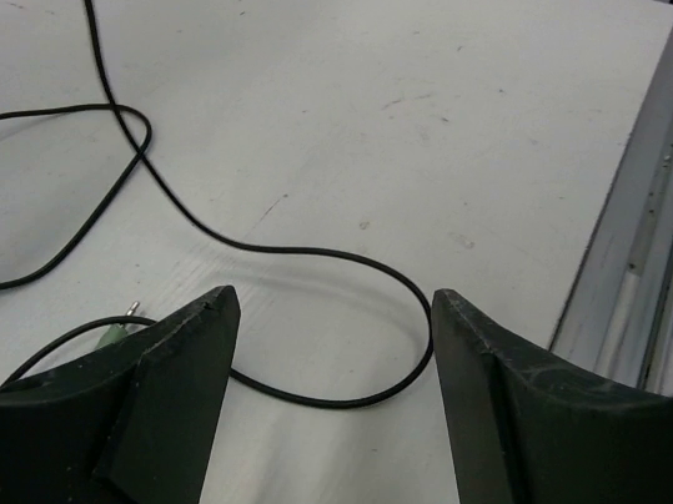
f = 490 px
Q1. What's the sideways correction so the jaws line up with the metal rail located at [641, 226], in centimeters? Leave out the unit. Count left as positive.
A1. -16.5

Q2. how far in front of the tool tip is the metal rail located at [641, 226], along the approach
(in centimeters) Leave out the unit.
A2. 9.7

